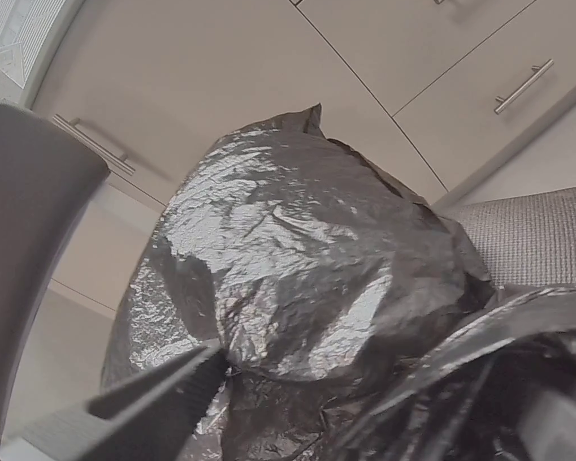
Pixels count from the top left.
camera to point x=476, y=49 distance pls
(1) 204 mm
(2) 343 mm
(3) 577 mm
(2)
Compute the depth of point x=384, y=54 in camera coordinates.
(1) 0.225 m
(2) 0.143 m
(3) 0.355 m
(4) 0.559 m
(3)
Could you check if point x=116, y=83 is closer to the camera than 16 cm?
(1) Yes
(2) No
(2)
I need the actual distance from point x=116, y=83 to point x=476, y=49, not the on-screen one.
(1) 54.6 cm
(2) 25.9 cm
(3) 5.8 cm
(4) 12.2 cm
(1)
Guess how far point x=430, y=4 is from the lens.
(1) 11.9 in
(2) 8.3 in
(1)
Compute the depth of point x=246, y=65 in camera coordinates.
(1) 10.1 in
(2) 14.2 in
(2)
